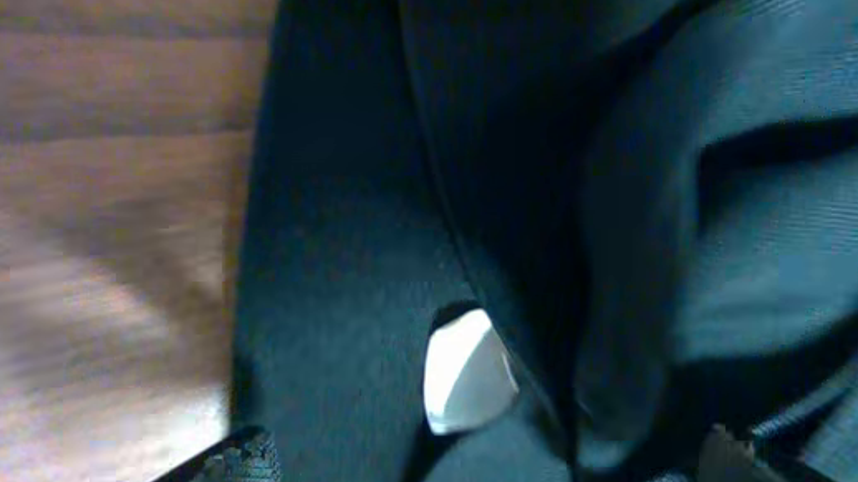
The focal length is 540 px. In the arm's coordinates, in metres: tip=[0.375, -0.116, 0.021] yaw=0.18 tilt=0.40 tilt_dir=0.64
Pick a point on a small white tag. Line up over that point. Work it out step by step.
Small white tag: pixel (467, 371)
Going straight down, the gripper lands at: (449, 389)
Error right in the picture ≈ 0.005 m
Error up in the picture ≈ 0.004 m
Picture right, in the arm's axes = (cos(yaw), sin(yaw)) = (cos(0.18), sin(0.18)) = (0.984, 0.179)
Picture up, in the arm's axes = (-sin(yaw), cos(yaw)) = (-0.179, 0.984)
Move = error right × picture right + error up × picture up = 0.005 × (0.984, 0.179) + 0.004 × (-0.179, 0.984) = (0.004, 0.005) m
Goal = tip + move = (0.375, -0.116) + (0.004, 0.005) = (0.379, -0.111) m
Length of the move = √(0.004² + 0.005²) = 0.006 m
Lined up already (within 0.02 m)? 0.006 < 0.02, so yes
